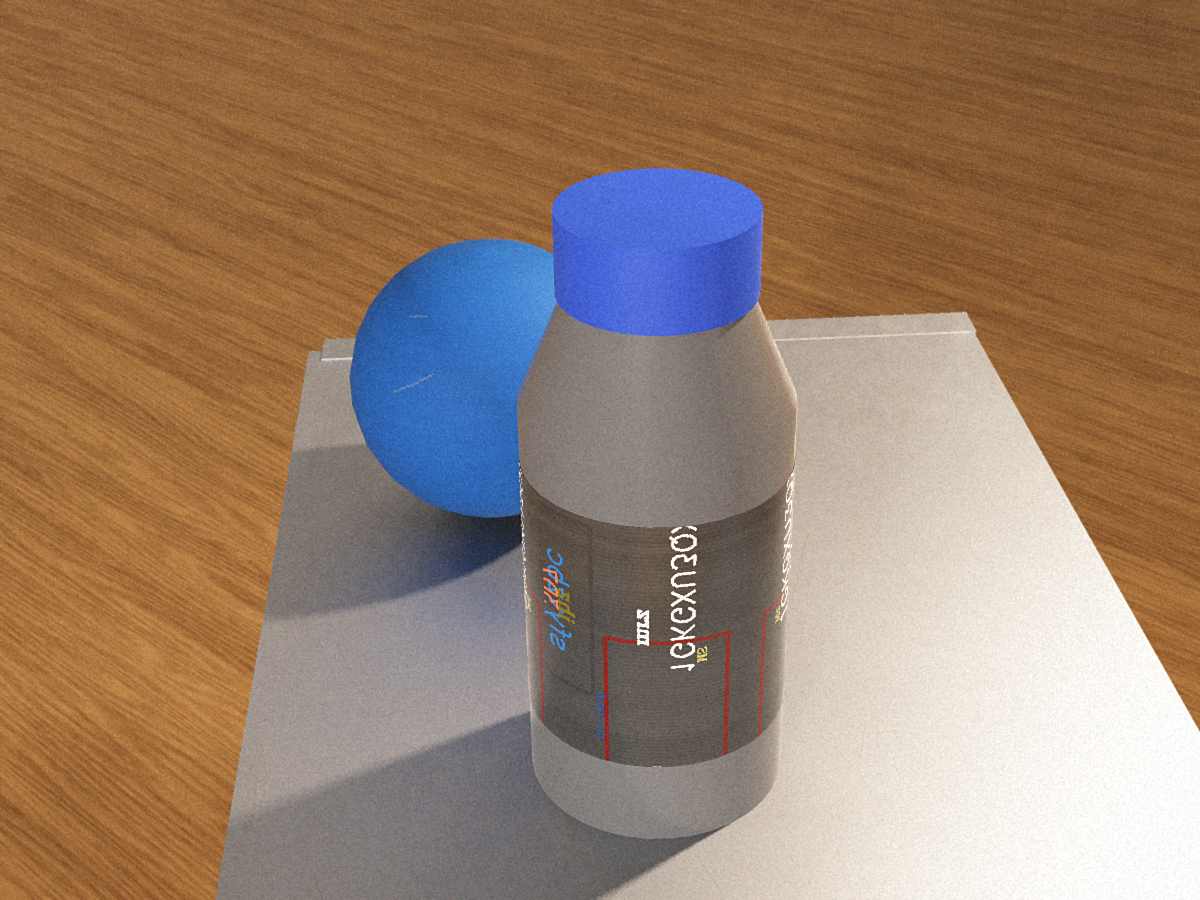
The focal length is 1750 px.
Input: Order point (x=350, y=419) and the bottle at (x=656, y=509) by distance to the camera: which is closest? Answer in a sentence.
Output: The bottle at (x=656, y=509) is the nearer one.
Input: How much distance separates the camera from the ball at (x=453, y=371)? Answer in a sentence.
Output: Its depth is about 13.0 in.
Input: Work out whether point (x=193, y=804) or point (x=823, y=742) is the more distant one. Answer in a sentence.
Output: Point (x=193, y=804) is further away.
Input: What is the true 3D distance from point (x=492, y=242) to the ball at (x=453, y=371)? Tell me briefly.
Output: Looks like 1.3 in.
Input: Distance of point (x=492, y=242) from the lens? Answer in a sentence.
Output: It's about 13.7 in away.
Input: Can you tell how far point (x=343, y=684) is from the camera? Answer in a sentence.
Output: Point (x=343, y=684) sits about 12.5 in away.
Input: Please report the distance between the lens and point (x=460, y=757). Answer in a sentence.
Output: The depth is 11.8 in.
